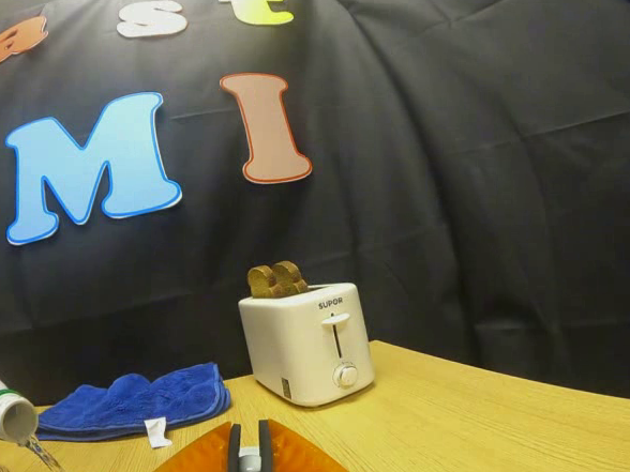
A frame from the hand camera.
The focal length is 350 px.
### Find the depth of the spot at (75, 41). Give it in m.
0.659

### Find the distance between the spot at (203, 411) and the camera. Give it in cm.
37.4

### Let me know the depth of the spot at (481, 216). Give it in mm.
599

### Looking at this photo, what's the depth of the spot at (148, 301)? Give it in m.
0.556

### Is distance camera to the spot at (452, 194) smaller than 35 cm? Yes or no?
No

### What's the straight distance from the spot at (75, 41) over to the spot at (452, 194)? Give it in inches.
42.2

